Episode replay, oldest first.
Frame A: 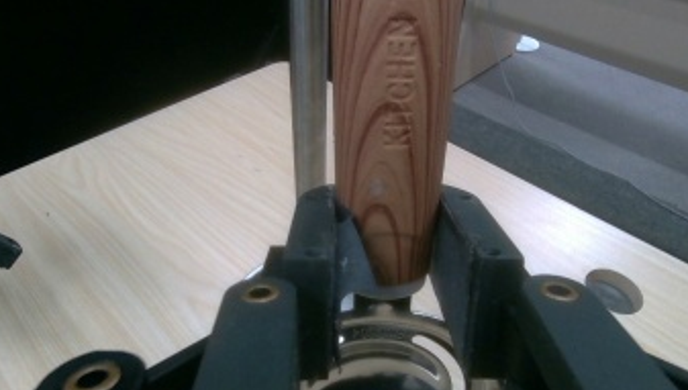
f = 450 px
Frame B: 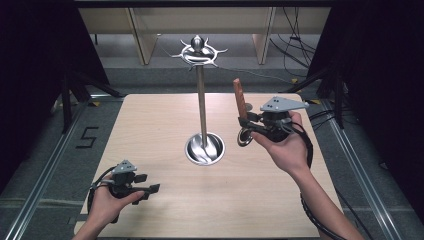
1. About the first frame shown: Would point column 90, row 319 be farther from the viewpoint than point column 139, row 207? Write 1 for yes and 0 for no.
0
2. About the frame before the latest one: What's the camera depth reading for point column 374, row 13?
~7.6 cm
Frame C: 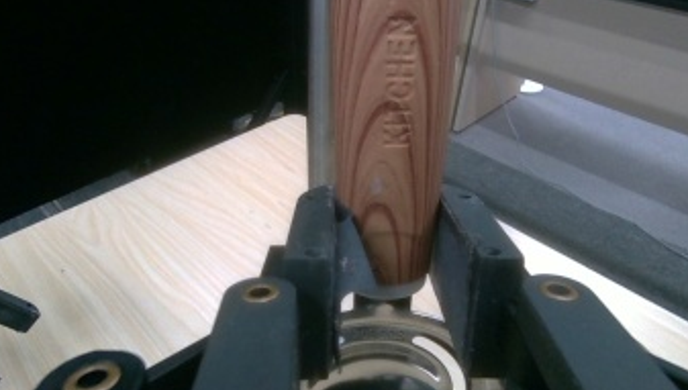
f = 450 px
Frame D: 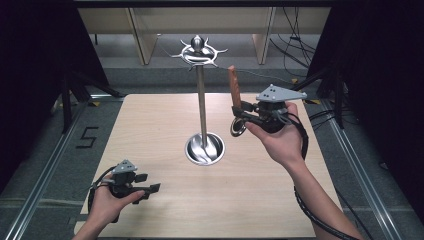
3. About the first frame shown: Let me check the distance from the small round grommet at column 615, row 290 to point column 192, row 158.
~45.6 cm
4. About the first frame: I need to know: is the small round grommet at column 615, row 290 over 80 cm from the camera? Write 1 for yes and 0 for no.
0
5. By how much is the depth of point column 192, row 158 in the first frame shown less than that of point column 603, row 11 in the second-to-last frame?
105.2 cm
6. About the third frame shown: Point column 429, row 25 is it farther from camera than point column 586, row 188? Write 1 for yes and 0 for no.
0
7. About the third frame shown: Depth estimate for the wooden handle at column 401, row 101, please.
~8.2 cm
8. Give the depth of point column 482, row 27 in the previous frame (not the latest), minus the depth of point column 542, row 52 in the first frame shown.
-73.7 cm
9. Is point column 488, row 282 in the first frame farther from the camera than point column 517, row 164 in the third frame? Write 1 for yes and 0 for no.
0
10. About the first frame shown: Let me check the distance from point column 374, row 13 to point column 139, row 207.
~43.7 cm
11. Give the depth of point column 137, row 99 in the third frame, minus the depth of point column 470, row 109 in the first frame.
-93.5 cm
